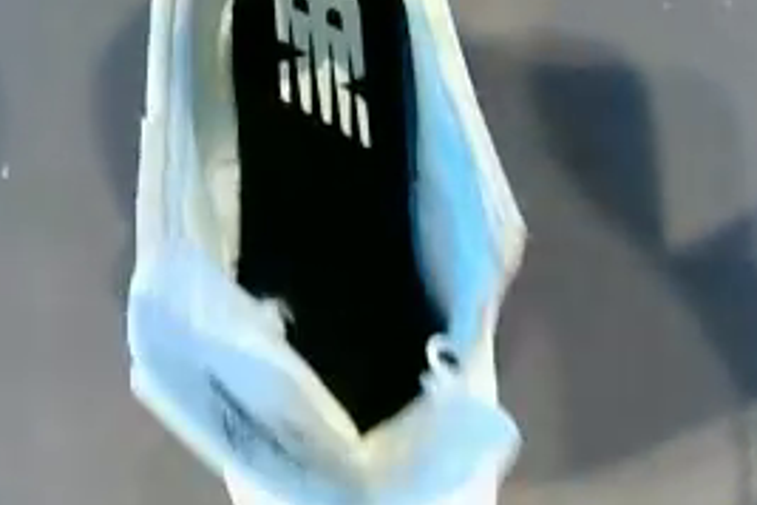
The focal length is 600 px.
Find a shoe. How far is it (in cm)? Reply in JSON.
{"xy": [182, 168], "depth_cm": 13.5}
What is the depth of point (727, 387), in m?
0.241
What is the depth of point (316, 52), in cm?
17.2
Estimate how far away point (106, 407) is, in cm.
24.8
